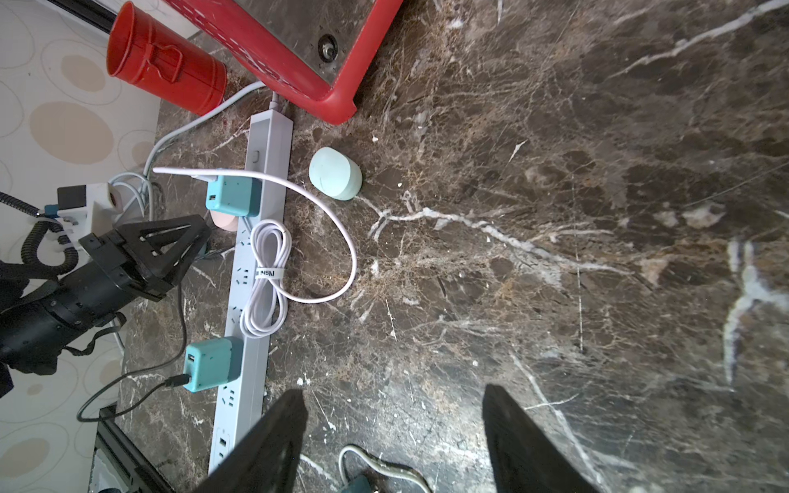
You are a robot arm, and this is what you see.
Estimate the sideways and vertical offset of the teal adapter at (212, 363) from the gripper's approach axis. It's 184 mm left and 135 mm down.
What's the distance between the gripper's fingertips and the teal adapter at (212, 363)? Something like 265 mm.
